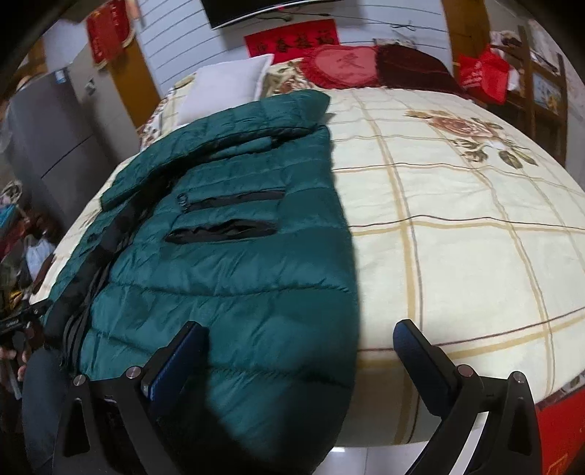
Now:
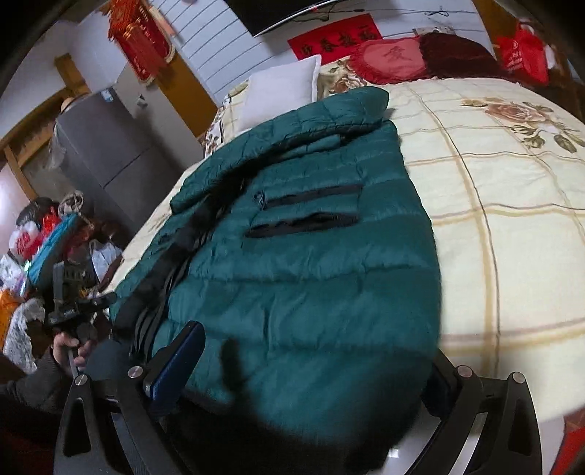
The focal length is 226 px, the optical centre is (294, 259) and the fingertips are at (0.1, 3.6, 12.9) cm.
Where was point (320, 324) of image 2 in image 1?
[232, 344]
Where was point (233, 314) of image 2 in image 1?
[150, 328]
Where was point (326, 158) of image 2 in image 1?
[253, 161]
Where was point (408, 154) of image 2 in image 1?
[338, 161]
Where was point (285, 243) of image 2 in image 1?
[201, 252]
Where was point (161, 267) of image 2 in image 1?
[85, 271]
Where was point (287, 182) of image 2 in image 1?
[212, 184]
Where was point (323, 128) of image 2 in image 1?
[255, 130]
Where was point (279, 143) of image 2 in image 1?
[209, 142]
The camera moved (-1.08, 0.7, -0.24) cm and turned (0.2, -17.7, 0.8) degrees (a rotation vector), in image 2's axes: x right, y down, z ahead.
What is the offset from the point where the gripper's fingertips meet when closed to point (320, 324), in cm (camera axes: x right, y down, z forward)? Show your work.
Match in image 1: (232, 344)
Lens distortion: too large to triangulate
Estimated depth ≈ 10.4 cm
Right of the camera ≈ 1.3 cm
Down from the camera ≈ 3.1 cm
From the fingertips = (right, down, depth) - fingertips = (1.3, 3.1, 10.4) - (0.1, 3.6, 12.9) = (1.2, -0.5, -2.5) cm
Between the fingers? maybe
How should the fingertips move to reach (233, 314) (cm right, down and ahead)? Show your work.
Match in image 1: (150, 328)
Lens distortion: too large to triangulate
Estimated depth ≈ 13.6 cm
Right of the camera ≈ -3.8 cm
Down from the camera ≈ 3.5 cm
From the fingertips = (right, down, depth) - fingertips = (-3.8, 3.5, 13.6) - (0.1, 3.6, 12.9) = (-3.9, -0.1, 0.7) cm
Between the fingers? maybe
